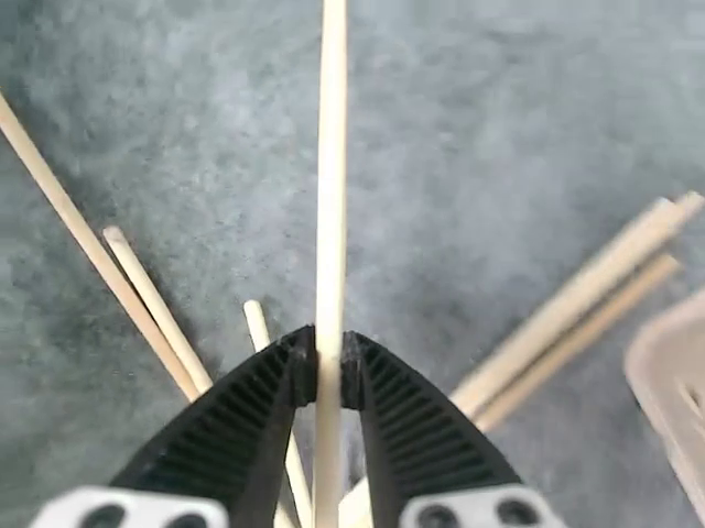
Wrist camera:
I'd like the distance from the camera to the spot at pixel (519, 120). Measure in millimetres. 181 millimetres
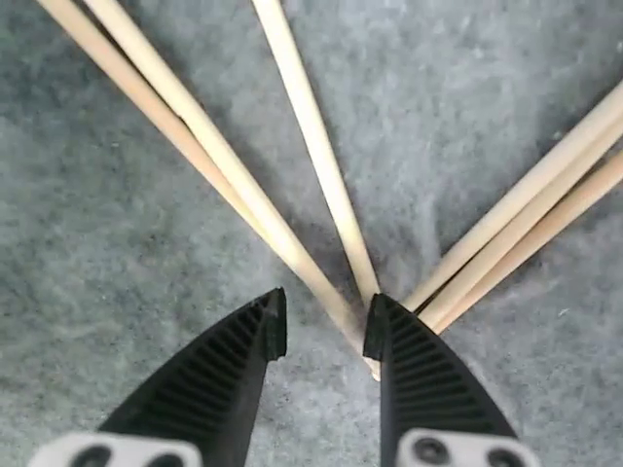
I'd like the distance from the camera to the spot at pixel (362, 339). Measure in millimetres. 137 millimetres
